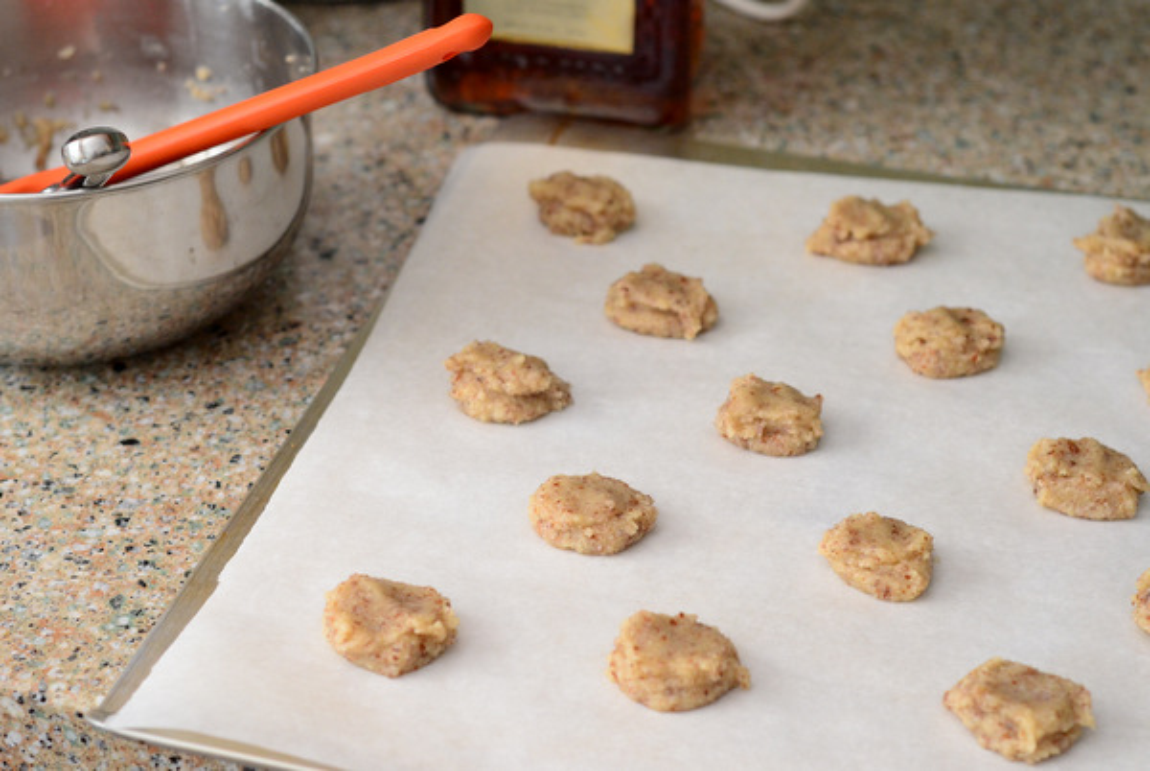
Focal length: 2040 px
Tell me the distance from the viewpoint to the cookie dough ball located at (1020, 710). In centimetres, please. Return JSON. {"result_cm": 52.6}
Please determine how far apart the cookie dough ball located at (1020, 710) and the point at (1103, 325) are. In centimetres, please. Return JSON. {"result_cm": 20.0}
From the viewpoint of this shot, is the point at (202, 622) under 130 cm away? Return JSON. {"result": true}
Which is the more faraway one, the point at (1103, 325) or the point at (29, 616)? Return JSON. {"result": "point at (1103, 325)"}
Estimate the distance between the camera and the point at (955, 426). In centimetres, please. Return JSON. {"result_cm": 63.7}
